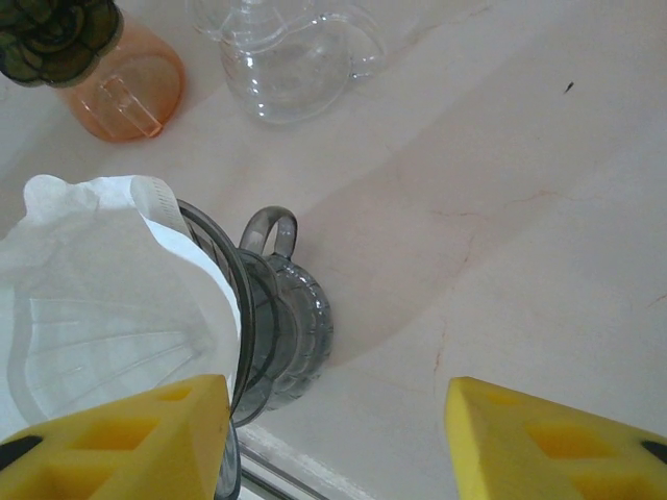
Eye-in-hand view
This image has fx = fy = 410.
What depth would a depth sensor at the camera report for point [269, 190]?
33.6cm
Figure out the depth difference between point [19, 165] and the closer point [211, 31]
11.7cm
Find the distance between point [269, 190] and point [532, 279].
21.1cm
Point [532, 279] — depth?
29.0cm
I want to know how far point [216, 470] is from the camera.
8.7cm
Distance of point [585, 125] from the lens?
30.7cm
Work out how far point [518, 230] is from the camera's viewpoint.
29.8cm
